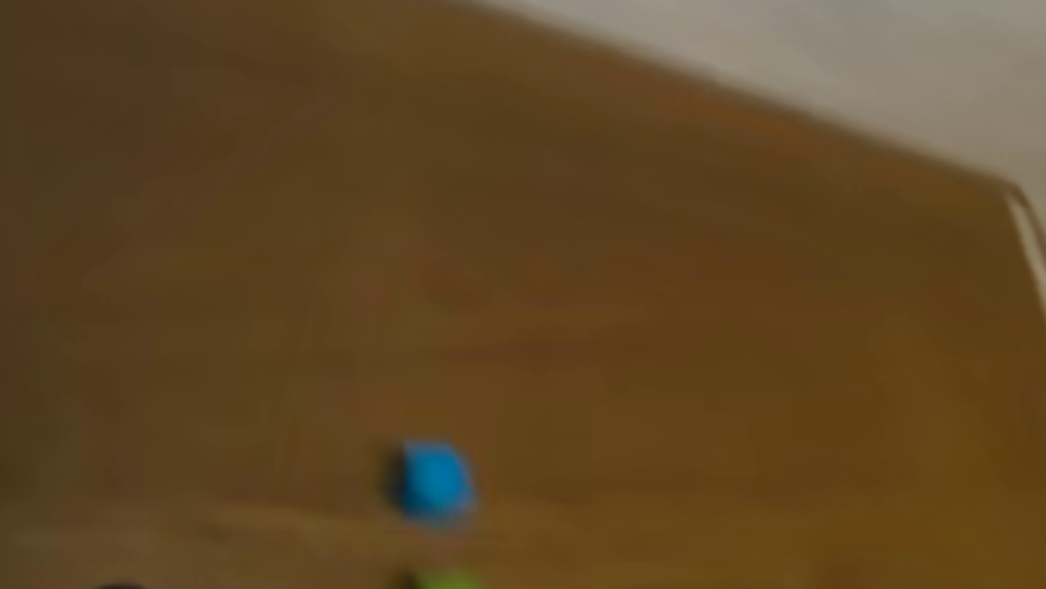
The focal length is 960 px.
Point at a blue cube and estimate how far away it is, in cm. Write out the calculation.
Position in the image: (434, 478)
Opposite edges: (436, 443), (436, 519)
Apparent size = 519 - 443 = 76 px
Physical size ≈ 3.6 cm
Distance = focal length * physical size / apparent size = 960 * 3.6 / 76 = 45.5 cm
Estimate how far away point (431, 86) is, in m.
0.62
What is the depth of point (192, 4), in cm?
54.3
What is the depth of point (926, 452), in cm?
74.2
